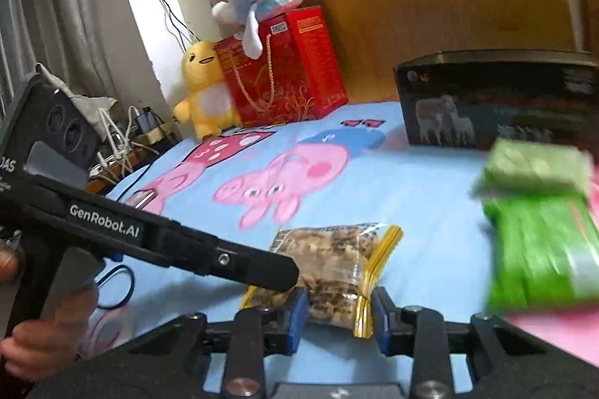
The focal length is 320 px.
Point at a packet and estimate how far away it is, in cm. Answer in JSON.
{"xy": [341, 262], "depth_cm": 14.1}
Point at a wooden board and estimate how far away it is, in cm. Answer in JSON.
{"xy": [394, 3], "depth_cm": 42.8}
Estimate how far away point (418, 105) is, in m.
0.290
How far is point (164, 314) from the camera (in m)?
0.208
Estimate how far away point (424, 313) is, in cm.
9.4
